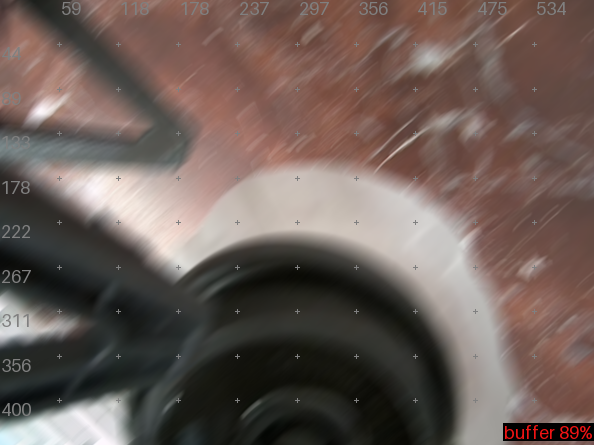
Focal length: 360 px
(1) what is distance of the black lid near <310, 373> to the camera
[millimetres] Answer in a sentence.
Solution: The distance between the lens and the black lid near <310, 373> is 76 millimetres.
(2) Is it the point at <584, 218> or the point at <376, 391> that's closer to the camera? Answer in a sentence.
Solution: Depth-wise, of the point at <584, 218> and the point at <376, 391>, the nearer is the point at <376, 391>.
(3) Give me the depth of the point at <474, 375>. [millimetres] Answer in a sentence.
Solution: The z-distance from the camera to the point at <474, 375> is 97 millimetres.
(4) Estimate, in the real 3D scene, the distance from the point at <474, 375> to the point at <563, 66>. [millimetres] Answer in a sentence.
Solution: The point at <474, 375> and the point at <563, 66> are 234 millimetres apart.
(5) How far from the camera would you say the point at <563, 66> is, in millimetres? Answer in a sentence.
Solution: The distance between the camera and the point at <563, 66> comes out to 244 millimetres.
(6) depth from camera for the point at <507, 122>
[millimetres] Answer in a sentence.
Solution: The distance from the camera to the point at <507, 122> is 250 millimetres.
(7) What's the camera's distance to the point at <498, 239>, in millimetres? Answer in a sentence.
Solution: The depth of the point at <498, 239> is 265 millimetres.
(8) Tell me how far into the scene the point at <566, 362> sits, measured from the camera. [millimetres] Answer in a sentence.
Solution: From where the picture was taken, the point at <566, 362> is about 282 millimetres away.
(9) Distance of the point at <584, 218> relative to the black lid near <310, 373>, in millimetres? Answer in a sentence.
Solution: The point at <584, 218> lies at a distance from the black lid near <310, 373> of about 274 millimetres.
